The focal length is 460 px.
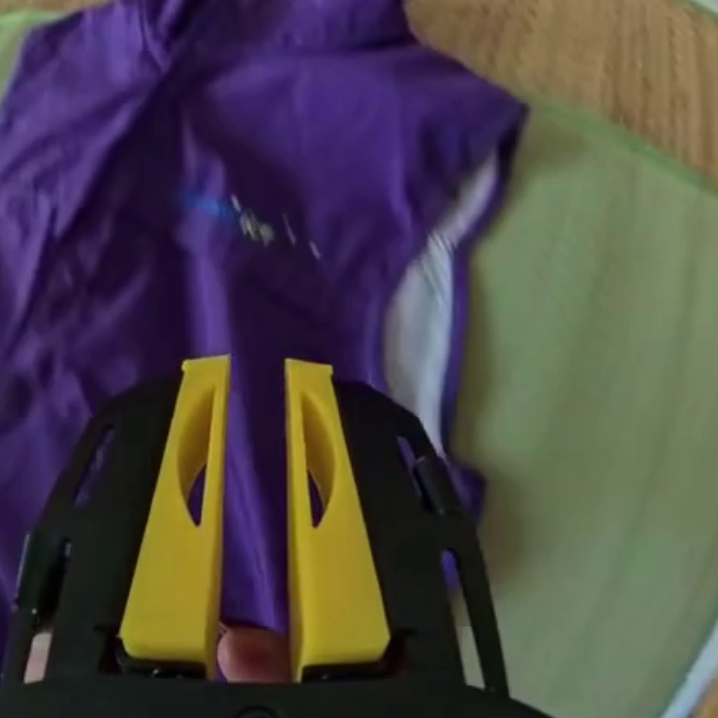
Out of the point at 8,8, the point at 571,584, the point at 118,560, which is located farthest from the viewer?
the point at 8,8

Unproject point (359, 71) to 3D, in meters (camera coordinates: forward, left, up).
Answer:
(0.270, -0.007, 0.188)

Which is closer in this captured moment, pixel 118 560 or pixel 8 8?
pixel 118 560

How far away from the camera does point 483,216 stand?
0.28 meters

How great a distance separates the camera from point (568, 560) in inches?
9.75

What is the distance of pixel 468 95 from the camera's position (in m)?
0.26

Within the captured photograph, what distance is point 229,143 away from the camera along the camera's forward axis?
10.97 inches

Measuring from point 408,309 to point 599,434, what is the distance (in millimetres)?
138

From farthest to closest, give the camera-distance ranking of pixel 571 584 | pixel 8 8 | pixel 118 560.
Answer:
pixel 8 8, pixel 571 584, pixel 118 560

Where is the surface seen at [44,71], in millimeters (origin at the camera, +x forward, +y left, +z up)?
(293, 262, 263)

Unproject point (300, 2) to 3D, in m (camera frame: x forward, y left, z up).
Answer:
(0.288, 0.031, 0.271)

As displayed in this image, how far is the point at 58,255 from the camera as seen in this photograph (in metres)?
0.26

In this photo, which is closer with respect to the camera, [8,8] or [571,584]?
[571,584]

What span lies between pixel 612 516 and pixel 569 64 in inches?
12.70

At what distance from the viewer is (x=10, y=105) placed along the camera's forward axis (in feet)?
0.95

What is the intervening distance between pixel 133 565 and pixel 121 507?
0.01 meters

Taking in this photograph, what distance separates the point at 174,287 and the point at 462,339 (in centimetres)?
17.5

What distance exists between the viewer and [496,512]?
0.25 m

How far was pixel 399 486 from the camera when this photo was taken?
0.09 m

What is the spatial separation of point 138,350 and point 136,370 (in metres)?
0.01

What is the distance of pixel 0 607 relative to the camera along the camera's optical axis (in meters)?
0.22

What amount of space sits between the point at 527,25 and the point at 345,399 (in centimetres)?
37.6
